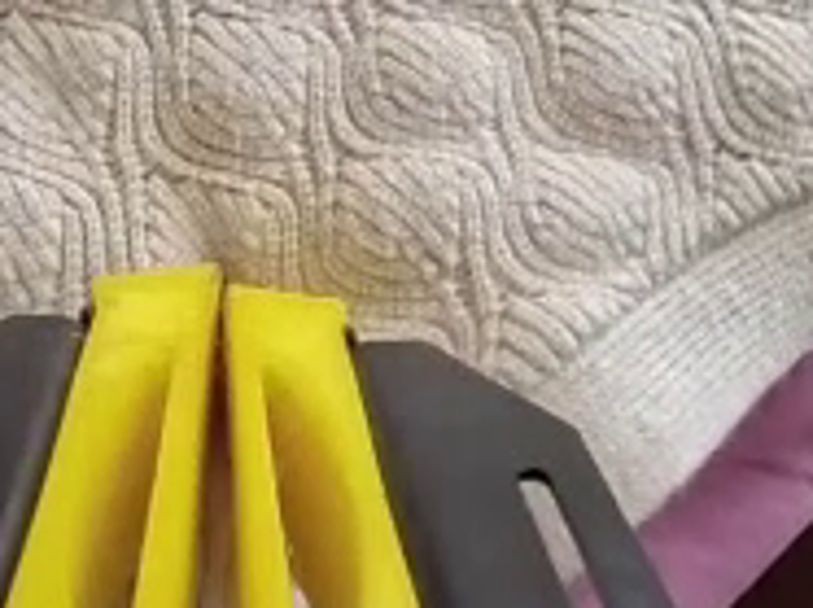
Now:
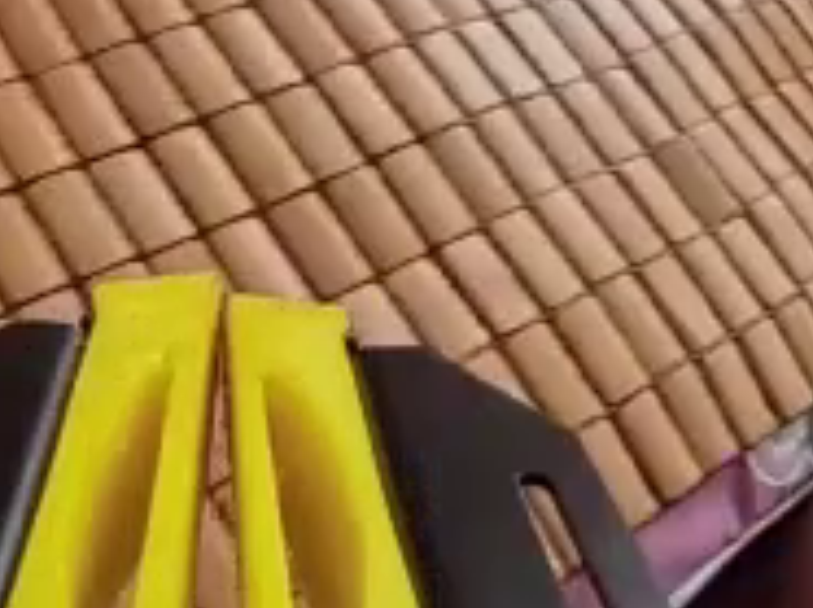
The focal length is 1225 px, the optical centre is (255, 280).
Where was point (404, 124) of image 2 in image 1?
out of view
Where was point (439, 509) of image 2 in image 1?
on the gripper
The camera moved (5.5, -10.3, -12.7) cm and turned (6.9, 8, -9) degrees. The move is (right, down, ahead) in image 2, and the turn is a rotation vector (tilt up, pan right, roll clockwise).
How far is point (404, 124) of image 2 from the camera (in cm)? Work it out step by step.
Same point in image 1: out of view, so can't triangulate
Estimated depth ≈ 46.1 cm
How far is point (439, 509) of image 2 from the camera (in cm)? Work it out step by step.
Same point in image 1: it moves with the camera, so can't triangulate
Estimated depth ≈ 9.5 cm
